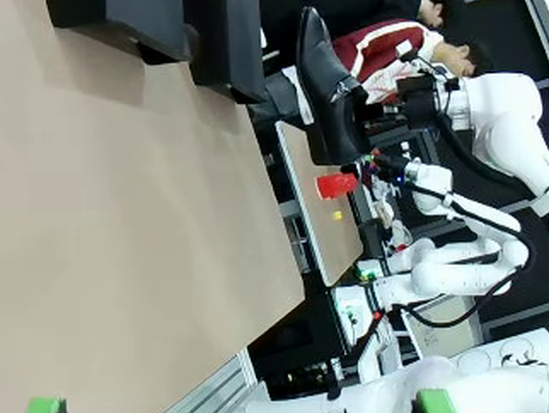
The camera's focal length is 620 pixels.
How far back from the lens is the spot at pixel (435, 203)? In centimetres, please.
212.7
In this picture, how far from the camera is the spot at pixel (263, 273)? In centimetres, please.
102.5
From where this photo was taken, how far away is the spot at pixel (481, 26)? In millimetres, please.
4353
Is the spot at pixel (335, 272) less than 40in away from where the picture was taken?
No
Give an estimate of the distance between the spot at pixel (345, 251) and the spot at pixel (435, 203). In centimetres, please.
51.2
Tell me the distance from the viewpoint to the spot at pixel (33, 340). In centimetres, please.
41.8
